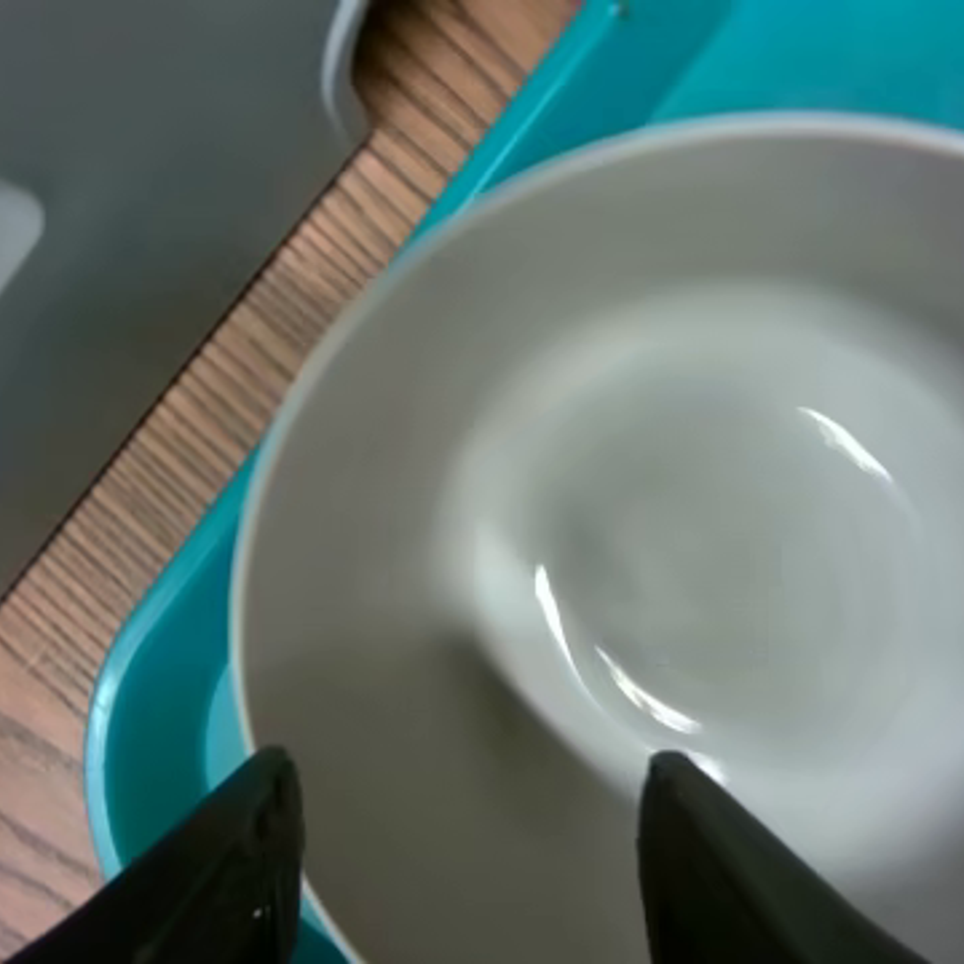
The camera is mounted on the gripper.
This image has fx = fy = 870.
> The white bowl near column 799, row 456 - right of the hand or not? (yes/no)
Yes.
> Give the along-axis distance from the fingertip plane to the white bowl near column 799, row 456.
For the fingertips to be even with the white bowl near column 799, row 456, the arm must advance 4.8 cm.
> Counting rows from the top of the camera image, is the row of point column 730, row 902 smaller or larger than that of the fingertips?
The row number is larger for point column 730, row 902.
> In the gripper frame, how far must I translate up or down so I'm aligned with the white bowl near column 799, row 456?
In the end effector frame, the vertical misalignment between the approach axis and the white bowl near column 799, row 456 is 2.0 cm up.
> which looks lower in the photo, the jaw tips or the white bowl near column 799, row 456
In the photo, the jaw tips appear lower than the white bowl near column 799, row 456.
